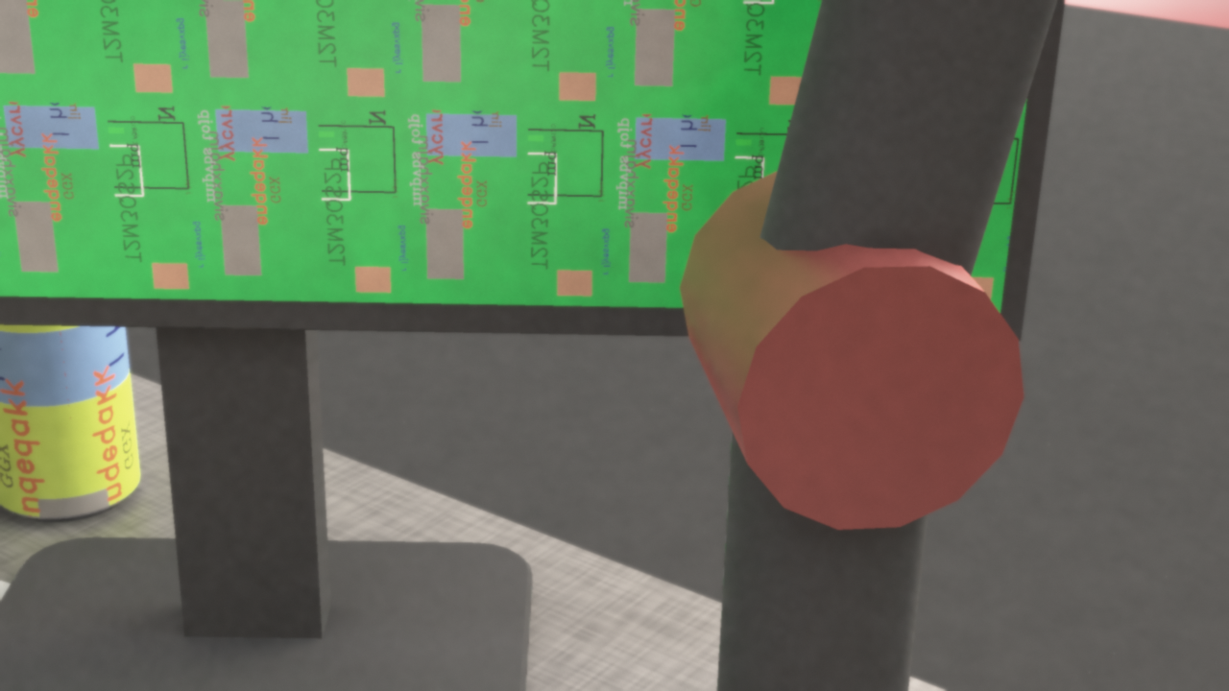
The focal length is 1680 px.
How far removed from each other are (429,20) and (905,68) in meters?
0.197

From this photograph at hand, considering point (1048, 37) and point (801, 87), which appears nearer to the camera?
point (801, 87)

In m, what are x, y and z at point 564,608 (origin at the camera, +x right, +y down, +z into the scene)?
(-0.022, 0.113, 0.718)

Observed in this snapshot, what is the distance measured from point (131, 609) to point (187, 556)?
2.04 inches

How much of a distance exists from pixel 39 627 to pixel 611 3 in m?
0.344

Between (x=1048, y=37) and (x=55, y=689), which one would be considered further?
(x=55, y=689)

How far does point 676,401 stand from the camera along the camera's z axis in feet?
7.756

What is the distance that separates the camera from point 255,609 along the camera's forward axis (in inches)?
26.34

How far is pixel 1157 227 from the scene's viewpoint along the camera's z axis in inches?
121.79

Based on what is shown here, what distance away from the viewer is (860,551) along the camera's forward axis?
48.2 centimetres

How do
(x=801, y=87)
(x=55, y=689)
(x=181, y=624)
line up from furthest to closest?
(x=181, y=624) → (x=55, y=689) → (x=801, y=87)

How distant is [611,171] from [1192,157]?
317.5cm

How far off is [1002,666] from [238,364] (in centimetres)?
132.5

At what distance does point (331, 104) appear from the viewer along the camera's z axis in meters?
0.577

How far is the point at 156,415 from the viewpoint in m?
0.880

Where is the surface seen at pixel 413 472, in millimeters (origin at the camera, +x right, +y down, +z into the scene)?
(-257, 163, 2152)

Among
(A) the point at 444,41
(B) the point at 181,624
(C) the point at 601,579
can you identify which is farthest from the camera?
(C) the point at 601,579

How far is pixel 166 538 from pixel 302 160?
0.775ft

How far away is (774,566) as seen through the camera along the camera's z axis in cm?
48.9

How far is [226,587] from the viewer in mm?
665

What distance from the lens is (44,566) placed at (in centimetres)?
72.0

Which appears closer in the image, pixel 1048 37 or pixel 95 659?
pixel 1048 37

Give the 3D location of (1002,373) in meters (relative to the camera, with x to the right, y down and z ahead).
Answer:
(0.104, 0.008, 0.450)
